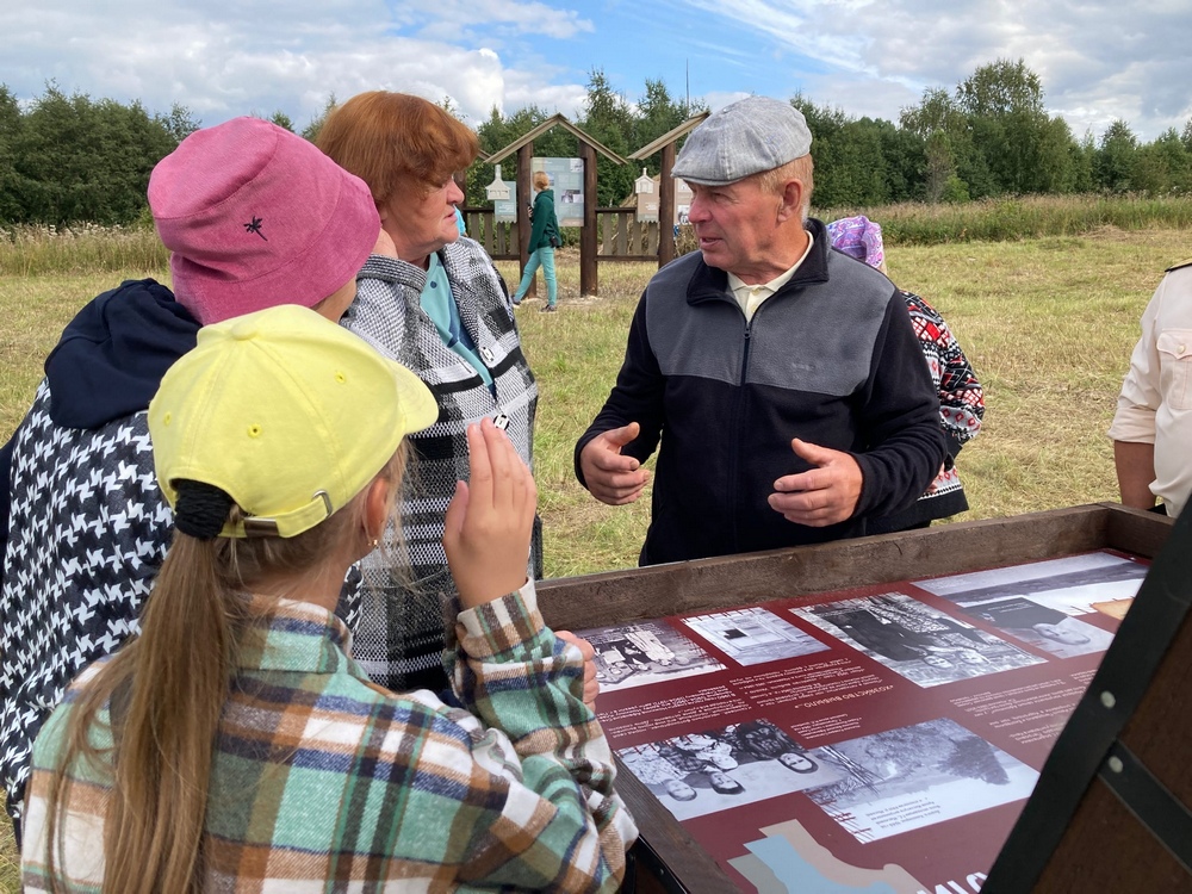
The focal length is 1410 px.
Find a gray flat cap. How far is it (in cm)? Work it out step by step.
Position in the image: (743, 142)
Edges: (671, 171), (805, 120)
Size in the image = √((805 - 671)² + (171 - 120)²) = 143 px
Real size ≈ 22.2 cm
Depth = focal length × real size / size in the image = 1410 × 22.2 / 143 = 218.9 cm
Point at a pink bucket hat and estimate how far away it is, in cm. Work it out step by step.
Position in the image: (259, 221)
Edges: (149, 202), (376, 240)
Size in the image = √((376 - 149)² + (240 - 202)²) = 230 px
Real size ≈ 26.9 cm
Depth = focal length × real size / size in the image = 1410 × 26.9 / 230 = 164.9 cm
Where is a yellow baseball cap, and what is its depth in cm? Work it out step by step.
Position in the image: (283, 418)
Edges: (149, 433), (433, 399)
Size in the image = √((433 - 149)² + (433 - 399)²) = 286 px
Real size ≈ 26.4 cm
Depth = focal length × real size / size in the image = 1410 × 26.4 / 286 = 130.2 cm
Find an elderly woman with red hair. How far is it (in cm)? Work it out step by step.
Position in the image: (435, 343)
Edges: (421, 100), (440, 687)
Size in the image = √((440 - 421)² + (687 - 100)²) = 587 px
Real size ≈ 86.6 cm
Depth = focal length × real size / size in the image = 1410 × 86.6 / 587 = 208.0 cm
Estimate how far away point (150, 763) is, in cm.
127.1
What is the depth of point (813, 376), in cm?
216.1
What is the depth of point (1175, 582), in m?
1.058
